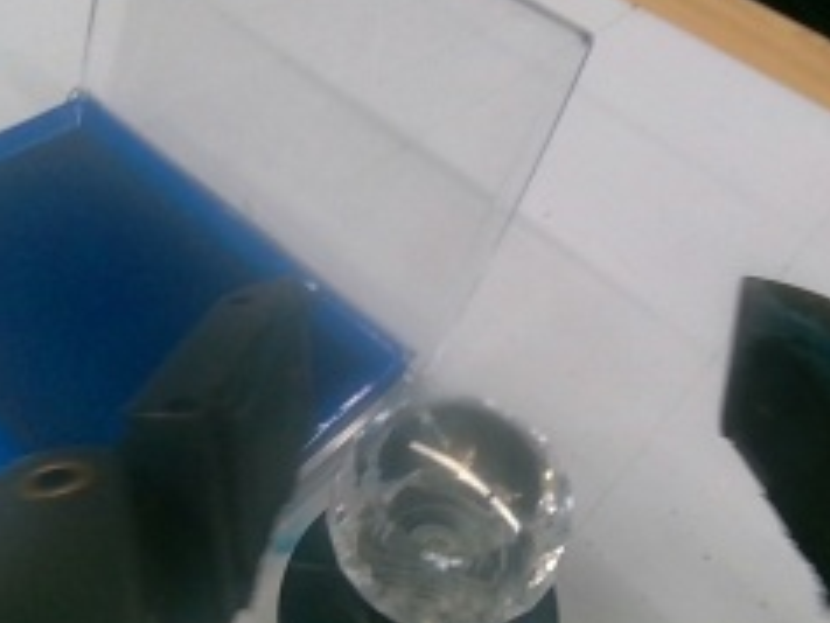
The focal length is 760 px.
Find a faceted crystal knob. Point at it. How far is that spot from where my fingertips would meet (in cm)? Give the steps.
Where the fingertips would meet: pixel (517, 355), depth ≈ 11.2 cm
Faceted crystal knob: pixel (450, 502), depth ≈ 10.2 cm
Forward = object depth − fingertip depth = 10.2 − 11.2 = -1.0 cm
Right of the fingertips ≈ -1.0 cm
Down from the fingertips ≈ 1.9 cm
Distance = √(forward² + right² + down²) = √((-1.0)² + (-1.0)² + 1.9²) = 2.4 cm
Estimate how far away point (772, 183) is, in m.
0.274
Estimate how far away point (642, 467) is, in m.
0.192
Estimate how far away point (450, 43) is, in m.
0.164
